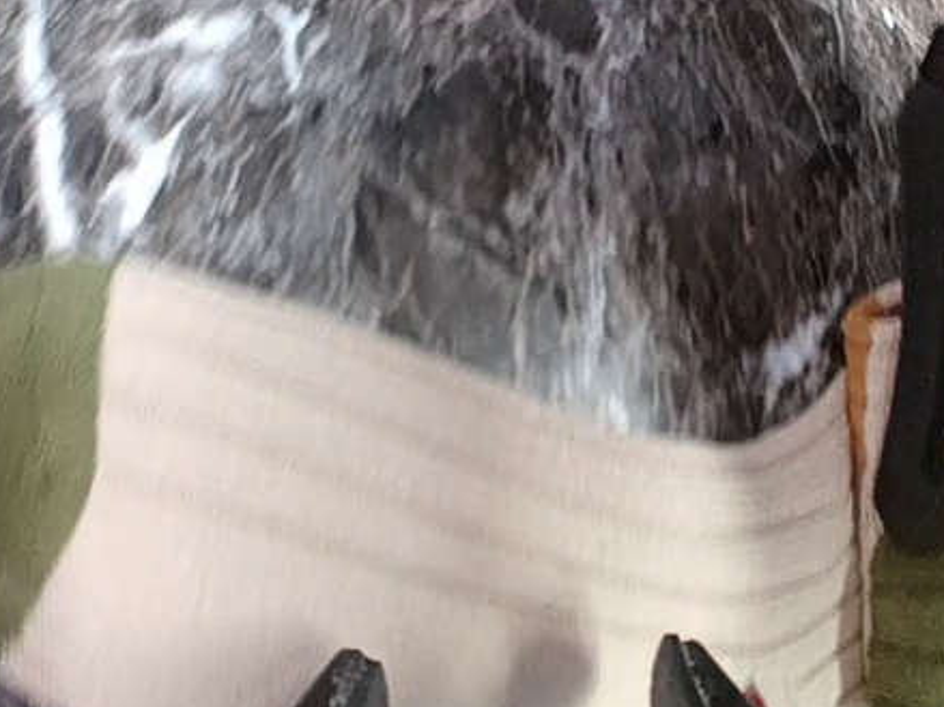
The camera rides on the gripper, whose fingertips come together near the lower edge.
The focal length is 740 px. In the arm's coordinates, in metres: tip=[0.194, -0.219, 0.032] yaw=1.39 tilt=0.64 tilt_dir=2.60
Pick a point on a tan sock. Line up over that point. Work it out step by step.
Tan sock: pixel (291, 488)
Spot straight below the gripper: (489, 638)
Error right in the image ≈ -0.031 m
Error up in the image ≈ 0.026 m
Image right, in the arm's axes = (cos(yaw), sin(yaw)) = (cos(1.39), sin(1.39)) = (0.180, 0.984)
Image up, in the arm's axes = (-sin(yaw), cos(yaw)) = (-0.984, 0.180)
Move = error right × image right + error up × image up = -0.031 × (0.180, 0.984) + 0.026 × (-0.984, 0.180) = (-0.031, -0.026) m
Target = tip + move = (0.194, -0.219) + (-0.031, -0.026) = (0.163, -0.245) m
Length of the move = √((-0.031)² + (-0.026)²) = 0.040 m
Lined up already (within 0.02 m)? 0.040 ≥ 0.02, so no
